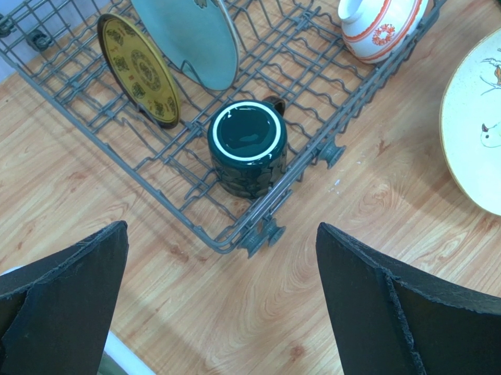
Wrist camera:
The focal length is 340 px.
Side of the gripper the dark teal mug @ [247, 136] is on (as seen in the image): right
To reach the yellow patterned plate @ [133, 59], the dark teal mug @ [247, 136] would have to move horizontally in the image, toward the left.
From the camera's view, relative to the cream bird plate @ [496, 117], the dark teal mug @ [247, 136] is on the left.
